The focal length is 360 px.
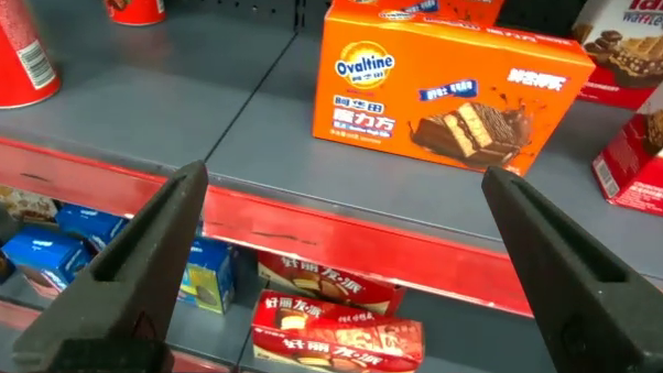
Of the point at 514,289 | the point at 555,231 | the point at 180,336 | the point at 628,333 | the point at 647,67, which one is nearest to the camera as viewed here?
the point at 628,333

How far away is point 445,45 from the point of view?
0.241 metres

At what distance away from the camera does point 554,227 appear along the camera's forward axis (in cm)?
9.7

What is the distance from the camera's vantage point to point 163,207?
10.1 centimetres

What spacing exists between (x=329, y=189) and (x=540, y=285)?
188 mm

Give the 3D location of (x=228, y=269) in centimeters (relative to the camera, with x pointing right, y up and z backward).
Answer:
(-16.8, -13.5, -59.2)

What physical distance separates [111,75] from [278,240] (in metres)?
0.244

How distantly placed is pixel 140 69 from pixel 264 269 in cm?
40.2

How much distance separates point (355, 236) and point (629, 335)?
198 mm

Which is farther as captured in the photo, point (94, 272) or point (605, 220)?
point (605, 220)

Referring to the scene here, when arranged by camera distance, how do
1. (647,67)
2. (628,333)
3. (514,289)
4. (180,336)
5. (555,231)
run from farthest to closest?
(180,336)
(647,67)
(514,289)
(555,231)
(628,333)

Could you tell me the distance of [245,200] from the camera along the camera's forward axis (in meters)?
0.262

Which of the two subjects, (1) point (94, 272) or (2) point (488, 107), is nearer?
(1) point (94, 272)

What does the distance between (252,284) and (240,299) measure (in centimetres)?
3.5

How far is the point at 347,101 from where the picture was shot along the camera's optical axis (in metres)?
0.280

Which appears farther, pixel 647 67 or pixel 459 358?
pixel 459 358

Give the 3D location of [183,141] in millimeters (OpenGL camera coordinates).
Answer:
(-121, 37, -294)

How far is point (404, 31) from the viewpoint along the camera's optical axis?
238 millimetres

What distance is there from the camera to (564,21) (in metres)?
0.422

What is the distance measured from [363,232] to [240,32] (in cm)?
32.6

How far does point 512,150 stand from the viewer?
29.2 cm

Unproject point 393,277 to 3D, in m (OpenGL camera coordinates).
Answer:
(0.046, -0.068, -0.271)

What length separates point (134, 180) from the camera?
267 millimetres
